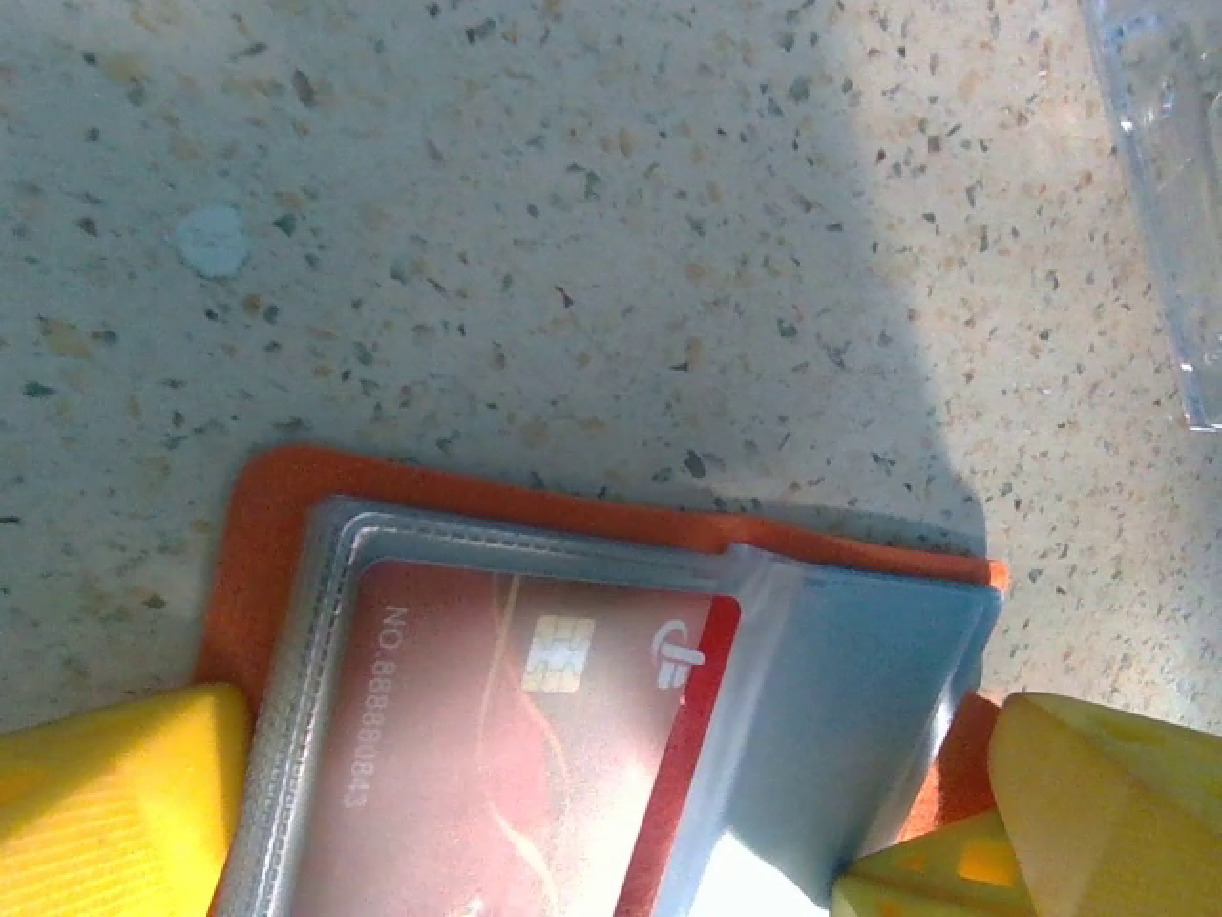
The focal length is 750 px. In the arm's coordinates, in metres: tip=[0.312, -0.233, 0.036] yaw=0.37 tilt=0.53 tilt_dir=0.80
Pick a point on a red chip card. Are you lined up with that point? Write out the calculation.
Red chip card: at (535, 746)
Going straight down, the gripper lands at: (574, 675)
Offset right in the image ≈ -0.006 m
Offset up in the image ≈ -0.010 m
Image right, in the arm's axes = (cos(yaw), sin(yaw)) = (cos(0.37), sin(0.37)) = (0.932, 0.362)
Image up, in the arm's axes = (-sin(yaw), cos(yaw)) = (-0.362, 0.932)
Move = offset right × image right + offset up × image up = -0.006 × (0.932, 0.362) + (-0.010) × (-0.362, 0.932) = (-0.002, -0.011) m
Goal = tip + move = (0.312, -0.233) + (-0.002, -0.011) = (0.310, -0.244) m
Distance to move = √((-0.002)² + (-0.011)²) = 0.011 m
Lined up (within 0.02 m)? 0.011 < 0.02, so yes
